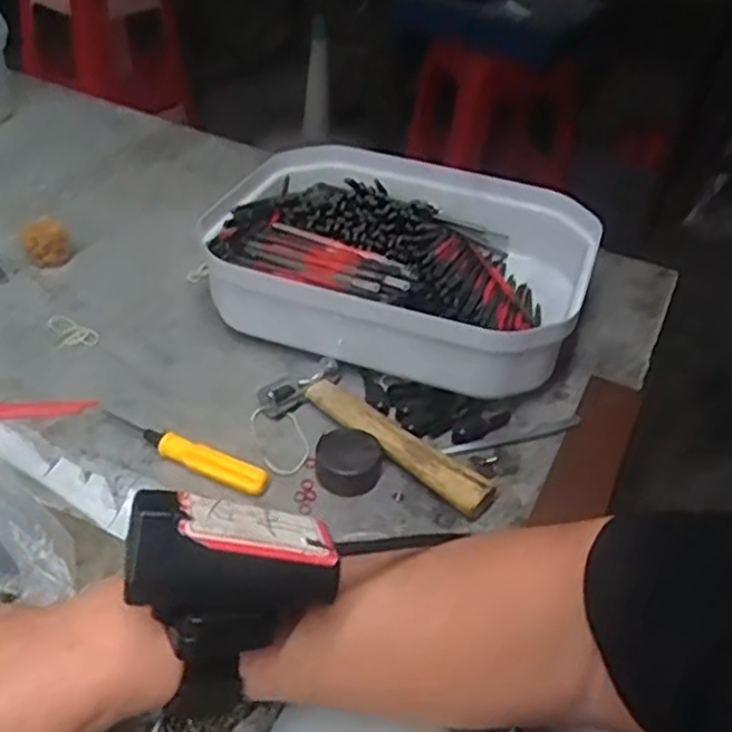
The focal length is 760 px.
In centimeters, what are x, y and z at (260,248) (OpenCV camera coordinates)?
(-7.7, -8.6, 55.7)

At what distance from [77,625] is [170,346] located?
0.990ft

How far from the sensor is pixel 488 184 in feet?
2.120

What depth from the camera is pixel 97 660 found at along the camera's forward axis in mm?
261

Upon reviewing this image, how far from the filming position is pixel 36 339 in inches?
21.10

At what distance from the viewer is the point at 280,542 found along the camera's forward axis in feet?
0.831

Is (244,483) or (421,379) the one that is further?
(421,379)

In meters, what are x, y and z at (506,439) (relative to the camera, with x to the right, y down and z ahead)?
(0.091, 0.048, 0.496)

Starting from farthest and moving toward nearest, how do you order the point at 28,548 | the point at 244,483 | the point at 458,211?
the point at 458,211
the point at 244,483
the point at 28,548

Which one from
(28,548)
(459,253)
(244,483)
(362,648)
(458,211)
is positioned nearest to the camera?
(362,648)

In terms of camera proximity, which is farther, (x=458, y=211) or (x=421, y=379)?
(x=458, y=211)

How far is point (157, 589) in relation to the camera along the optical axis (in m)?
0.243

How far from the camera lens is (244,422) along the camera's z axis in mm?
485

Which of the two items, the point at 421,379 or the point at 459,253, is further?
the point at 459,253

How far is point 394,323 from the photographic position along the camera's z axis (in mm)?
479

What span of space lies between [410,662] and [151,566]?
0.103m

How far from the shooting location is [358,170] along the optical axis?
2.191ft

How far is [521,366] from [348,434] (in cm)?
11.8

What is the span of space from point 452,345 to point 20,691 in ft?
0.997

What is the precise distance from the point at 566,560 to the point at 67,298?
44.5 centimetres

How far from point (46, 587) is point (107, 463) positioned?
0.106 m

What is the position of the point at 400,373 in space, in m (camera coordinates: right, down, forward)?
(0.023, 0.005, 0.517)

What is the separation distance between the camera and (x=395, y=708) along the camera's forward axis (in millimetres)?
291
